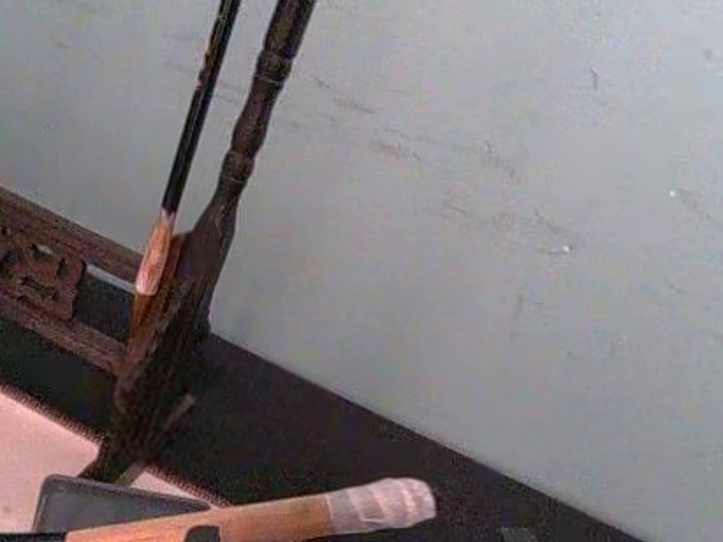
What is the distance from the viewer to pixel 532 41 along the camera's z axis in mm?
397

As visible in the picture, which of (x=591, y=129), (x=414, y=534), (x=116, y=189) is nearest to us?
(x=414, y=534)

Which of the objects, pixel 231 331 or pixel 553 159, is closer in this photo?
pixel 553 159

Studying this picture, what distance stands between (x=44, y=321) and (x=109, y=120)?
0.20 m

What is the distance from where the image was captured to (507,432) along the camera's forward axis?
464 millimetres

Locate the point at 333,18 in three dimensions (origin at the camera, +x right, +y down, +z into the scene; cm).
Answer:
(-1.7, -14.7, 41.9)

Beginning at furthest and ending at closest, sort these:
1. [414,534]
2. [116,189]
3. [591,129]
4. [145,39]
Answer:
1. [116,189]
2. [145,39]
3. [591,129]
4. [414,534]

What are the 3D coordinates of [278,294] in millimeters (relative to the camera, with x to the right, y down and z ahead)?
(-57, 17, 475)

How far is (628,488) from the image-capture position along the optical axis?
45.5 cm

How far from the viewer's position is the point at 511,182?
420mm

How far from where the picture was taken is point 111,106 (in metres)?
0.47

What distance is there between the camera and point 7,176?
501 millimetres

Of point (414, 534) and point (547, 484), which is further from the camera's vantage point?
point (547, 484)

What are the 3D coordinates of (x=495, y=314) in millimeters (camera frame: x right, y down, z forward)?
(85, 28, 444)

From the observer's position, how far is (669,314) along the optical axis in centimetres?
42.0

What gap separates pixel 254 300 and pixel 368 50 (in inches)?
7.08

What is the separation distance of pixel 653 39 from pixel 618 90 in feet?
0.10

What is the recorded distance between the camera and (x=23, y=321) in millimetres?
317

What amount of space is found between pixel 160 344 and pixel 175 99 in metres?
0.22

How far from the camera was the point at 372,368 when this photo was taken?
474 mm

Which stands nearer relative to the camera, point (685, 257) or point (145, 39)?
point (685, 257)

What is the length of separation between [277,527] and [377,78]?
29.2 cm

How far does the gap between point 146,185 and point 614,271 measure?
1.015ft
